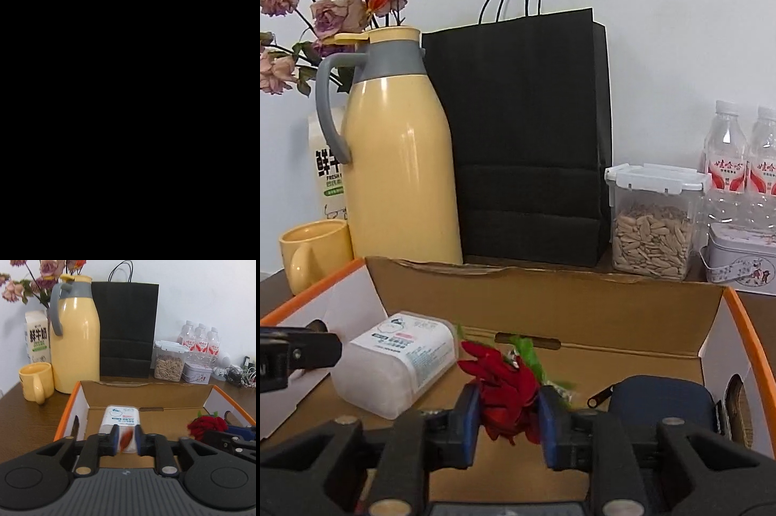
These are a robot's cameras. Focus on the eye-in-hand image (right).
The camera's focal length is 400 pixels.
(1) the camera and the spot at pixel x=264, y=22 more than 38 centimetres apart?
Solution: Yes
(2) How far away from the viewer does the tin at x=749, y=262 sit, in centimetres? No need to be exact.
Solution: Around 41 centimetres
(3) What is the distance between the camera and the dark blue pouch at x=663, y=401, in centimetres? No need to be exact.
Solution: Around 22 centimetres
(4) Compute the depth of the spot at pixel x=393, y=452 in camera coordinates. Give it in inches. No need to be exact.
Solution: Around 3 inches
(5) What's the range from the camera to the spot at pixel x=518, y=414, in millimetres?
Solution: Around 127 millimetres
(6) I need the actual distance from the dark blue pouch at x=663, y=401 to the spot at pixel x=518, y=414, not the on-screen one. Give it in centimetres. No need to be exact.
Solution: Around 14 centimetres
